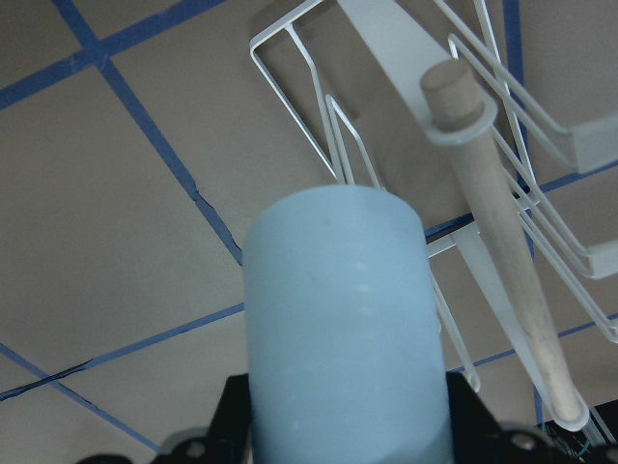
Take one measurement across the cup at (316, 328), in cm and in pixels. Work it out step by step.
True span ≈ 6.1 cm
Endpoints: (247, 332), (438, 321)
Apparent span = √((438 - 247)² + (332 - 321)²) = 191 px
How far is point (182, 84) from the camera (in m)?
0.275
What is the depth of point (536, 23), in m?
0.281
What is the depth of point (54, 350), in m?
0.413
